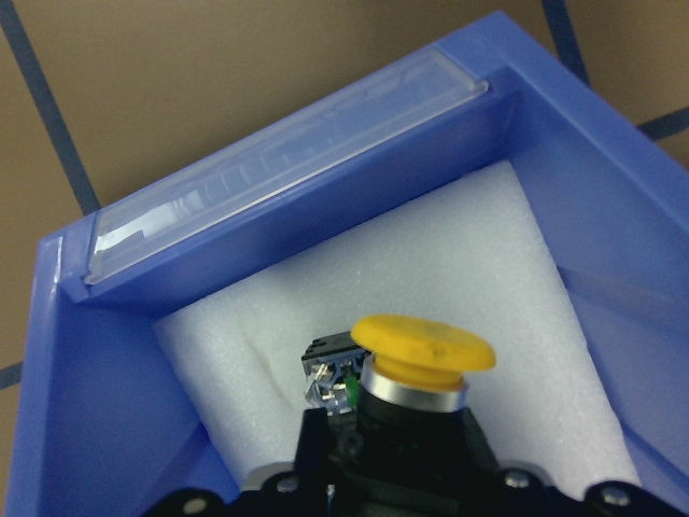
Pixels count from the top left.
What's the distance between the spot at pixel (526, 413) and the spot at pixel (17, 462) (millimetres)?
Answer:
Around 190 mm.
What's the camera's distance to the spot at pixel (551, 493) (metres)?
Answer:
It's 0.112 m away.
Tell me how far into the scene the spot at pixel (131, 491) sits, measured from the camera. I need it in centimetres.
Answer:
17.0 cm.
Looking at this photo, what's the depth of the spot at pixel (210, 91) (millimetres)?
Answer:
I'd say 237 mm.
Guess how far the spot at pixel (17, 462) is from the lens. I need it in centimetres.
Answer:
Close to 14.3 cm.
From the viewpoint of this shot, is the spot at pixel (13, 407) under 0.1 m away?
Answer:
no
